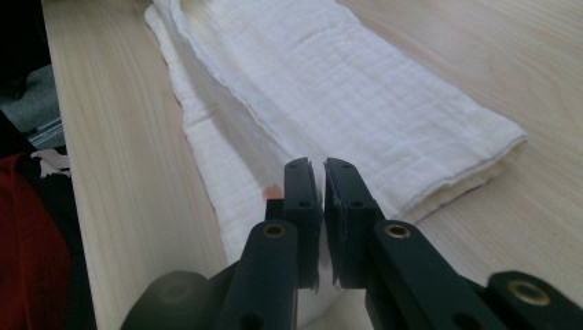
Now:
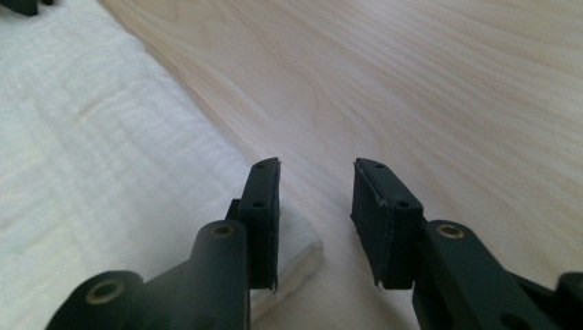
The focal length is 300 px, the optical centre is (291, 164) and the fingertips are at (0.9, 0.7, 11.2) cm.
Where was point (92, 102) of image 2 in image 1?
[309, 34]
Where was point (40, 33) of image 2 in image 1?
out of view
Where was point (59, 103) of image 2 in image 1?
[279, 34]
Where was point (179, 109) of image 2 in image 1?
[384, 43]
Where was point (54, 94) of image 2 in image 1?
[273, 27]
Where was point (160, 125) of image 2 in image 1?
[369, 53]
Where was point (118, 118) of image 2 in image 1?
[335, 45]
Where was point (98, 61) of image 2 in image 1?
[307, 7]
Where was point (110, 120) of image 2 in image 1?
[327, 46]
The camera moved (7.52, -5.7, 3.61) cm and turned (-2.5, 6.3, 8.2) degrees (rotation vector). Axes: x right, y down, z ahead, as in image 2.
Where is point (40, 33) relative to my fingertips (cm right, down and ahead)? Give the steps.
Match in image 1: out of view, so can't triangulate
Depth by eye ~ 19.7 cm
Right of the camera ~ -16.6 cm
Down from the camera ~ -8.7 cm
From the fingertips = (right, down, depth) - fingertips = (-16.6, -8.7, 19.7) - (0.9, 0.7, 11.2) = (-17.5, -9.4, 8.5) cm
Is that point where the fingertips would close? no
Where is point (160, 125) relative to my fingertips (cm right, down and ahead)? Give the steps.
Match in image 1: (369, 53)
Lens distortion: small
With the camera's turn undone = (369, 53) rotated by (2.5, -6.3, -8.2) degrees = (318, 33)
Shift in x = 318 - 160 = 158 px
Pixels from centre = 318 - 291 = 27 px
Depth = (focal length * move right - pixels from centre * move ahead) / shift = (300 * 7.52 - 27 * 3.61) / 158 = (2256 - 97.47) / 158 = 2158.53 / 158 = 13.7 cm
Right of the camera = (x - centre x) * depth / focal length = (160 - 291) * 13.7 / 300 = -6.0 cm
Down from the camera = (y - centre y) * depth / focal length = (125 - 164) * 13.7 / 300 = -1.8 cm
From the fingertips = (right, down, depth) - fingertips = (-6.0, -1.8, 13.7) - (0.9, 0.7, 11.2) = (-6.9, -2.5, 2.5) cm
Is that point where the fingertips would close? no
